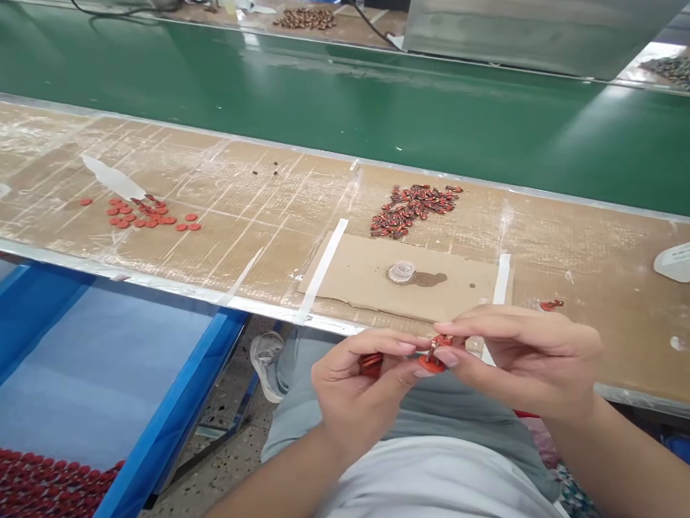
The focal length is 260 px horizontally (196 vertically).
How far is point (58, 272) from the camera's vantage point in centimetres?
64.3

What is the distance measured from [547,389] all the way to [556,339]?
0.039m

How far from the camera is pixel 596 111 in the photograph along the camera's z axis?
27.04 inches

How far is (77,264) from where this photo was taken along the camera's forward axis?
0.431 metres

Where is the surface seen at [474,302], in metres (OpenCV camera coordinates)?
(0.188, 0.084, 0.370)

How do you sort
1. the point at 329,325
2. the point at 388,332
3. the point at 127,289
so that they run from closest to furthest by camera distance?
the point at 388,332 < the point at 329,325 < the point at 127,289

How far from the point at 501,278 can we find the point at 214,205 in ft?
1.656

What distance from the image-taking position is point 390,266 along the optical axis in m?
0.395

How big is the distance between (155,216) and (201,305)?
283mm

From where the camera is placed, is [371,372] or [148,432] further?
[148,432]

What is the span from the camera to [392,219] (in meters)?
0.448

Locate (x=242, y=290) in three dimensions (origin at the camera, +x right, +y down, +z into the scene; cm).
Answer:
(-15.0, 6.2, 39.4)

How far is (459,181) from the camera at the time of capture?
499 mm

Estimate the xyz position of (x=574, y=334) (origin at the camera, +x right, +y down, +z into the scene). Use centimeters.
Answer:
(13.3, 5.8, 14.4)

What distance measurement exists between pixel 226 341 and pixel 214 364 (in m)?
0.060

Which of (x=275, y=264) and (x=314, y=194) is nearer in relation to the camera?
(x=275, y=264)

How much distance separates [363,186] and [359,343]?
0.404 metres

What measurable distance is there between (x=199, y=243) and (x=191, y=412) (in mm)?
429

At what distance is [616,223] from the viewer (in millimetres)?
455

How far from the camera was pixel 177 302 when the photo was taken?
628 mm

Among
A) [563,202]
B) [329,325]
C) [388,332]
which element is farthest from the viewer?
[563,202]

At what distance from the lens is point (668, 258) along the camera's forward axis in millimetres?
387

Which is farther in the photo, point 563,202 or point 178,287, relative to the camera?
point 563,202
